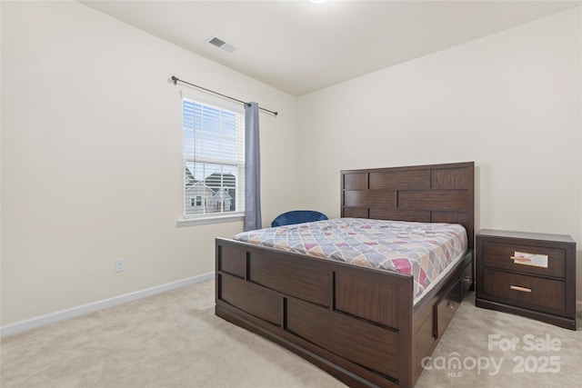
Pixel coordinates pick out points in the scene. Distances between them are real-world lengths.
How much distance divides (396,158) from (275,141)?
177 cm

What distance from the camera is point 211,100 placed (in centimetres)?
321

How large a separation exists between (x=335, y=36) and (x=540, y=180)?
2.41 meters

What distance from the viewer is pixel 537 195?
2.48m

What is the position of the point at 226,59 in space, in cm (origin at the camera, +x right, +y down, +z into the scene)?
(-77, -162, 319)

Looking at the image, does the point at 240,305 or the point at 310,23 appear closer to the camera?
the point at 240,305

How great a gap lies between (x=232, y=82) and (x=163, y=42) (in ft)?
2.93

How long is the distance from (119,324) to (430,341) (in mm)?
2210

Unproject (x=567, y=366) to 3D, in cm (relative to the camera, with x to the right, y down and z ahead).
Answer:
(160, 100, 153)

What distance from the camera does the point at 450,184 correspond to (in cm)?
289

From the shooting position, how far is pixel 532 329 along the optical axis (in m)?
1.96

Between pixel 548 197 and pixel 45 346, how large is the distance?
4.18 m

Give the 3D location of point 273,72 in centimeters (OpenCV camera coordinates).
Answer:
(-24, -163, 353)

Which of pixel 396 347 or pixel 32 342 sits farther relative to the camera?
pixel 32 342

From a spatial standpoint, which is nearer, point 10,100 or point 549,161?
point 10,100

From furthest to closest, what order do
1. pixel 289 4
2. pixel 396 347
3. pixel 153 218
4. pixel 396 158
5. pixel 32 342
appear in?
pixel 396 158 → pixel 153 218 → pixel 289 4 → pixel 32 342 → pixel 396 347

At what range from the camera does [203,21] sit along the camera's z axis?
8.09 feet

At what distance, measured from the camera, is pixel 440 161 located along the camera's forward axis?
305 centimetres

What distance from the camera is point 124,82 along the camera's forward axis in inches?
98.5

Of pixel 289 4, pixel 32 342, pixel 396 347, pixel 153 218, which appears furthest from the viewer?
pixel 153 218

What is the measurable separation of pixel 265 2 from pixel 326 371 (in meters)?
2.74

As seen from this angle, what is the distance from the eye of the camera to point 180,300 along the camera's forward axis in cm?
254

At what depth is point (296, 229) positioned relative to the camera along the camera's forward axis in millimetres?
2490
